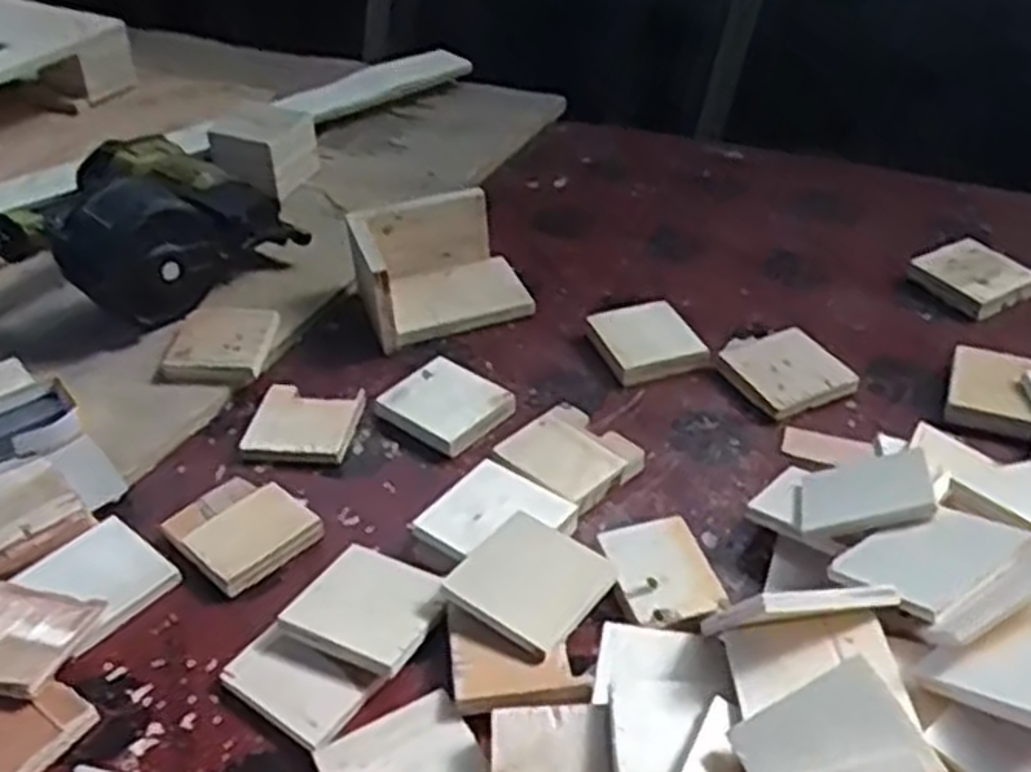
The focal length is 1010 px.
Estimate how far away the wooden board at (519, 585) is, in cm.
69.1
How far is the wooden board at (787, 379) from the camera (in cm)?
90.5
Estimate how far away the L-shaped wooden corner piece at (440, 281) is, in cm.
98.7
